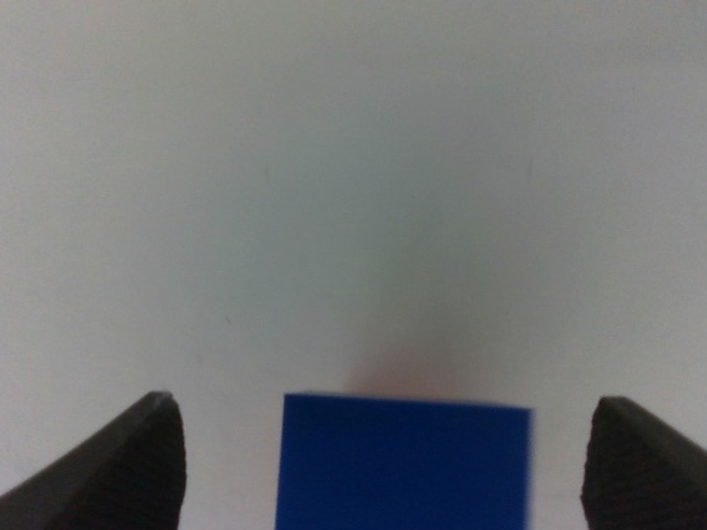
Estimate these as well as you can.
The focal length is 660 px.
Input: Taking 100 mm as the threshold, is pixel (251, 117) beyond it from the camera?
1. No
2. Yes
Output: 2. Yes
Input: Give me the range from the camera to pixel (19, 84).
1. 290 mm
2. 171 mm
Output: 1. 290 mm
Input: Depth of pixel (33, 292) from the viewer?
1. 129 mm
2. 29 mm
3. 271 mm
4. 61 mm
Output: 3. 271 mm
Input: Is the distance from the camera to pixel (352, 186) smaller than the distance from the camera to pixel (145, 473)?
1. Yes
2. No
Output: 2. No
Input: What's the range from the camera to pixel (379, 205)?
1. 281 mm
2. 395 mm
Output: 1. 281 mm
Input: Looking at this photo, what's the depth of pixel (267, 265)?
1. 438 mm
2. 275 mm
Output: 2. 275 mm
